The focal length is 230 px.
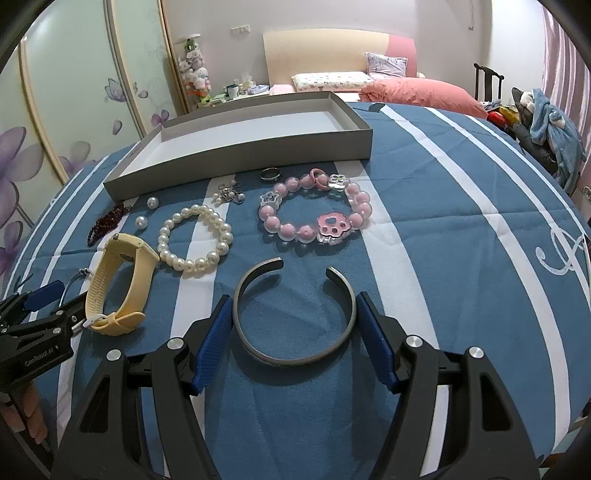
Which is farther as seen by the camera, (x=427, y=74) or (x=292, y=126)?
(x=427, y=74)

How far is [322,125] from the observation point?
11.15 inches

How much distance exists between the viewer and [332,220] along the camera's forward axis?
15.9cm

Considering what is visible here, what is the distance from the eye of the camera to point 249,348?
0.339ft

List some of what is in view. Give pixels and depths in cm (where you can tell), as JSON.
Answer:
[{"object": "dark grey open cuff", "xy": [284, 360], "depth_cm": 9.9}, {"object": "small charm", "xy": [229, 194], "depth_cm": 19.7}, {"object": "ring", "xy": [269, 173]}]

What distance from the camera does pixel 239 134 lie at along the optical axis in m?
0.29

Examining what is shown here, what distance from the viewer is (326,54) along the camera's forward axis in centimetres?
149.9

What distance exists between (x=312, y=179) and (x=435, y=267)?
0.12 meters

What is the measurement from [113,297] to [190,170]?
0.14 m

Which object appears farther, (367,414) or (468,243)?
(468,243)

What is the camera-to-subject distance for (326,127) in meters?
0.28

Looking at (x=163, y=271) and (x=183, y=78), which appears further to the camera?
(x=183, y=78)

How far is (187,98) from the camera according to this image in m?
1.63

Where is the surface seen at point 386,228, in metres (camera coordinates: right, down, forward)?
(0.065, -0.008, 0.154)

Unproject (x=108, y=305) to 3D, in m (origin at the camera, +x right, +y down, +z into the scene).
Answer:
(-0.147, 0.052, 0.128)

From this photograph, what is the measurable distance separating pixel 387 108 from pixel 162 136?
420 mm

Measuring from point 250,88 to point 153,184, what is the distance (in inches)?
74.17

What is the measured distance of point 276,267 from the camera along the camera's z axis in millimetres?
138
